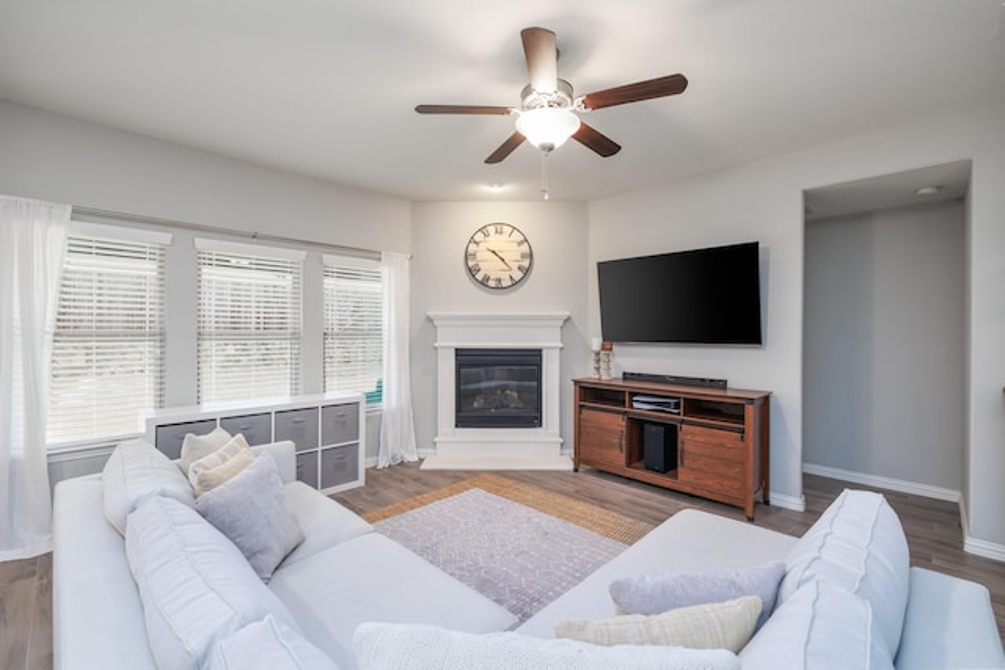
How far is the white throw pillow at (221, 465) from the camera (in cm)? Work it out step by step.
Edge pixels: (190, 484), (250, 446)
Real size ≈ 30.2 cm
Size in pixels = √((250 − 190)² + (484 − 446)²) = 71 px
Focal length ≈ 450 px
Depth = focal length × real size ÷ size in pixels = 450 × 30.2 ÷ 71 = 191.4 cm
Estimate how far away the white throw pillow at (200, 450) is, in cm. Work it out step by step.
Edge pixels: (179, 467), (225, 430)
Real size ≈ 28.1 cm
Size in pixels = √((225 − 179)² + (467 − 430)²) = 59 px
Depth = focal length × real size ÷ size in pixels = 450 × 28.1 ÷ 59 = 214.3 cm
